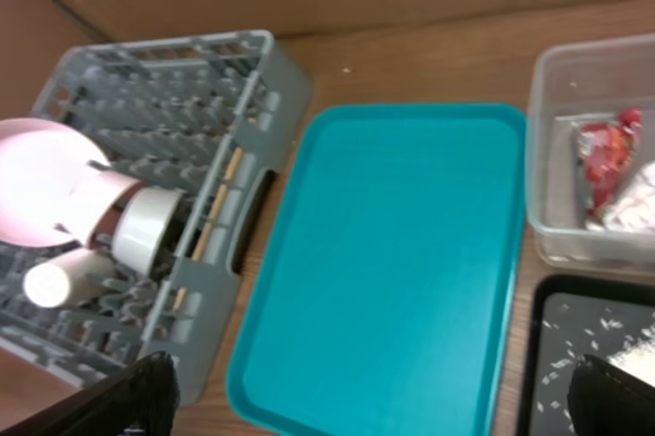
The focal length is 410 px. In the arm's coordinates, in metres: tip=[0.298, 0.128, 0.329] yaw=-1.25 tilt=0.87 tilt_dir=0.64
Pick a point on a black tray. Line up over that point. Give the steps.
Black tray: pixel (625, 303)
Where the gripper would land: (493, 385)
Offset right in the image ~ 0.124 m
Offset up in the image ~ 0.071 m
Image right, in the arm's axes = (cos(yaw), sin(yaw)) = (cos(-1.25), sin(-1.25)) = (0.315, -0.949)
Image up, in the arm's axes = (-sin(yaw), cos(yaw)) = (0.949, 0.315)
Move = offset right * image right + offset up * image up = 0.124 * (0.315, -0.949) + 0.071 * (0.949, 0.315) = (0.106, -0.095) m
Goal = tip + move = (0.298, 0.128) + (0.106, -0.095) = (0.404, 0.033) m
Distance to move = sqrt(0.106**2 + (-0.095)**2) = 0.142 m
Lined up to begin with (within 0.02 m)? 0.142 >= 0.02, so no
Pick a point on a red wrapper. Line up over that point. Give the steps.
Red wrapper: pixel (606, 139)
Where the gripper would land: (493, 385)
Offset right in the image ~ 0.134 m
Offset up in the image ~ 0.228 m
Image right, in the arm's axes = (cos(yaw), sin(yaw)) = (cos(-1.25), sin(-1.25)) = (0.315, -0.949)
Image up, in the arm's axes = (-sin(yaw), cos(yaw)) = (0.949, 0.315)
Move = offset right * image right + offset up * image up = 0.134 * (0.315, -0.949) + 0.228 * (0.949, 0.315) = (0.259, -0.055) m
Goal = tip + move = (0.298, 0.128) + (0.259, -0.055) = (0.557, 0.073) m
Distance to move = sqrt(0.259**2 + (-0.055)**2) = 0.265 m
Lined up to begin with (within 0.02 m)? 0.265 >= 0.02, so no
